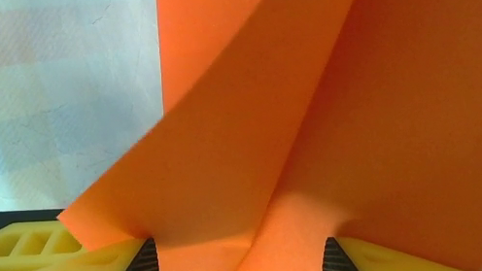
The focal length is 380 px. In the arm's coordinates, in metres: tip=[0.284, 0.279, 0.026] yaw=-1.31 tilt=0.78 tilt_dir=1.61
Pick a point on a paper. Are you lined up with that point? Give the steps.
Paper: pixel (391, 150)
Where the gripper would land if lowered vertically: (281, 228)
Gap right in the image ≈ 0.027 m
Gap up in the image ≈ 0.031 m
Image right, in the arm's axes = (cos(yaw), sin(yaw)) = (cos(-1.31), sin(-1.31)) = (0.258, -0.966)
Image up, in the arm's axes = (-sin(yaw), cos(yaw)) = (0.966, 0.258)
Move = gap right × image right + gap up × image up = 0.027 × (0.258, -0.966) + 0.031 × (0.966, 0.258) = (0.037, -0.018) m
New position = tip + move = (0.284, 0.279) + (0.037, -0.018) = (0.321, 0.261) m
Distance to move = √(0.037² + (-0.018)²) = 0.041 m
Lined up (within 0.02 m)? 0.041 ≥ 0.02, so no
